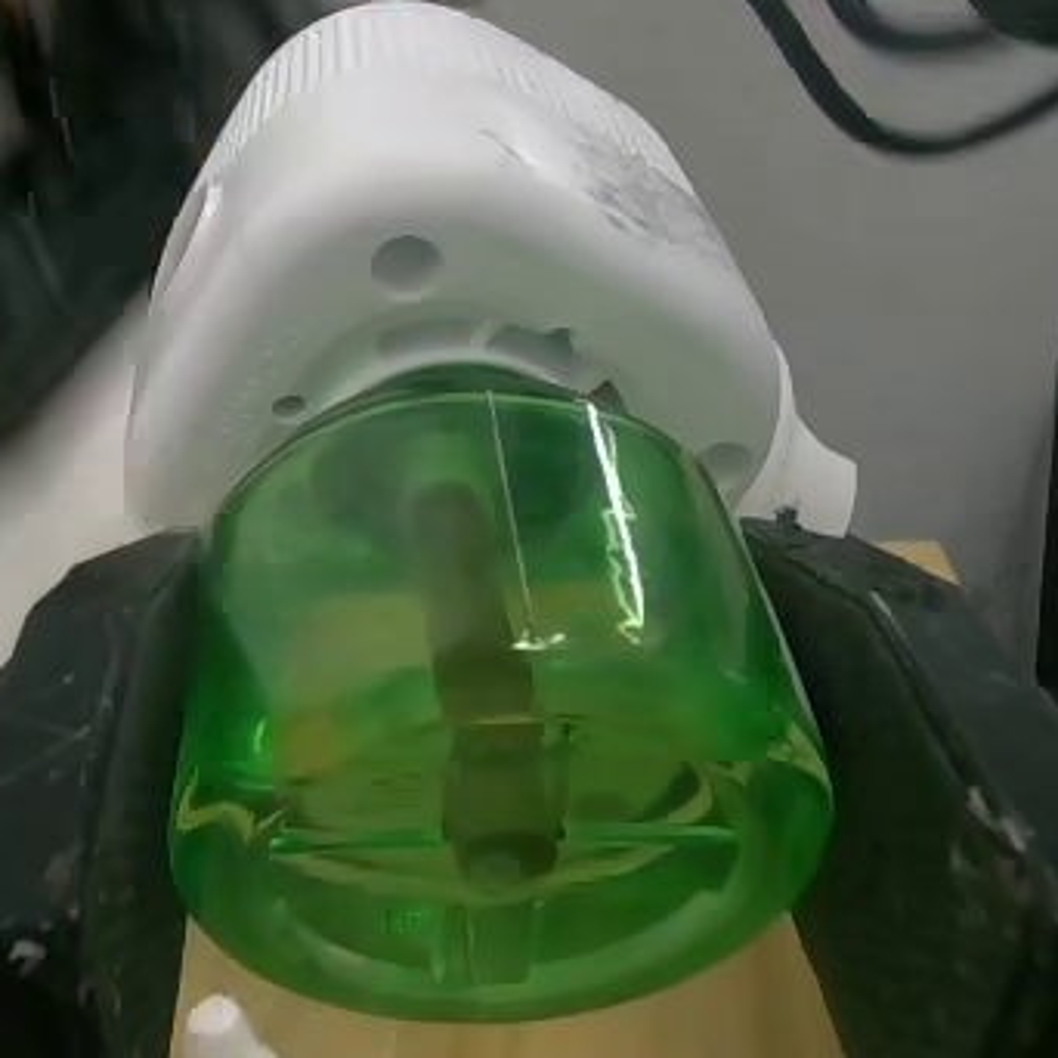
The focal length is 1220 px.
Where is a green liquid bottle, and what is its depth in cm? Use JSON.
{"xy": [505, 765], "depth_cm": 7.2}
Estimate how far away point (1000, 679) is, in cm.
6.9
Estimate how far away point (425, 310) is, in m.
0.096
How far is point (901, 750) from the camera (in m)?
0.068
